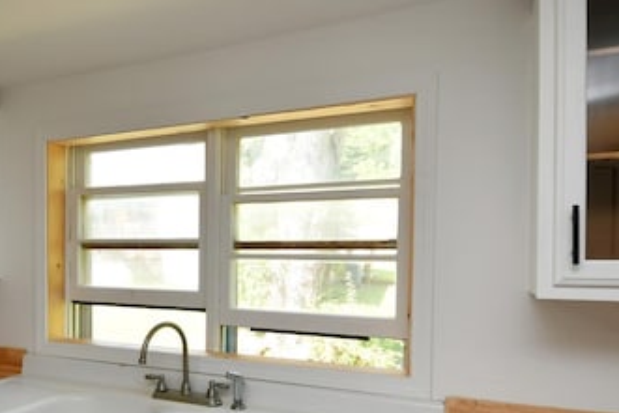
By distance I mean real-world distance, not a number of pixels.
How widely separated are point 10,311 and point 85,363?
0.52m

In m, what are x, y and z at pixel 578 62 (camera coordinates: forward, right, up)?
(1.42, 0.61, 0.33)

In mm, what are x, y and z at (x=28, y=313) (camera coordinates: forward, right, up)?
(2125, -1295, -487)

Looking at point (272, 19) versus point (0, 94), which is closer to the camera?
point (272, 19)

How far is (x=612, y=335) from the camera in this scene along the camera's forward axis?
1.60 metres

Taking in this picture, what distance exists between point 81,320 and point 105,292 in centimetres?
24

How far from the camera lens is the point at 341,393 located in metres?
1.71

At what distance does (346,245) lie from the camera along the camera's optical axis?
192 cm

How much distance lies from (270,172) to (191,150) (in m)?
0.36

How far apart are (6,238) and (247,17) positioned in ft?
4.91

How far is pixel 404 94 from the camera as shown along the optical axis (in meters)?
1.78

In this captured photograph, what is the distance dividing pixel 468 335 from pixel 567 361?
0.86ft

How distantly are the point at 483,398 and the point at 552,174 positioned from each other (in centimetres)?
70

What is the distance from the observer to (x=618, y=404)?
1576mm

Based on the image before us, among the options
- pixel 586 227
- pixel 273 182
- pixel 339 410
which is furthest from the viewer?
pixel 273 182

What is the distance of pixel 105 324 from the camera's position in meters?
2.22

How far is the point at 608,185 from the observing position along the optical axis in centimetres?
140

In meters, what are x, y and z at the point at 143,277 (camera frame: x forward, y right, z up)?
(2.16, -0.74, -0.31)

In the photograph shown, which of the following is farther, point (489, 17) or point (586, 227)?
point (489, 17)

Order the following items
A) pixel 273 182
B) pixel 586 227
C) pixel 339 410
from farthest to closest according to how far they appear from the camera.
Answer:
pixel 273 182
pixel 339 410
pixel 586 227

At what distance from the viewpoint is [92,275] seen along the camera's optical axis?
224 centimetres

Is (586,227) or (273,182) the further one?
(273,182)

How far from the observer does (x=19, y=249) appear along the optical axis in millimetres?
2172
